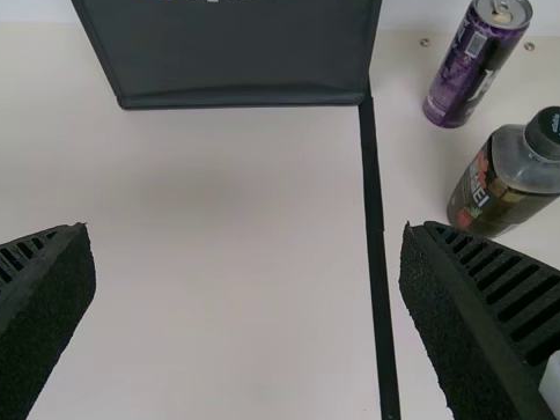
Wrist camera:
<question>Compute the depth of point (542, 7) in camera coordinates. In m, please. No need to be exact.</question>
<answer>0.57 m</answer>
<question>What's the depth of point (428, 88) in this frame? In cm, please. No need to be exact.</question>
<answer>56 cm</answer>
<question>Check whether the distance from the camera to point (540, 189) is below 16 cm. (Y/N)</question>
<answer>N</answer>
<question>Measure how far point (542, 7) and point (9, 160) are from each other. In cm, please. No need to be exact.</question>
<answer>67 cm</answer>
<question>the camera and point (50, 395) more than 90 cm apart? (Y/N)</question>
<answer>N</answer>
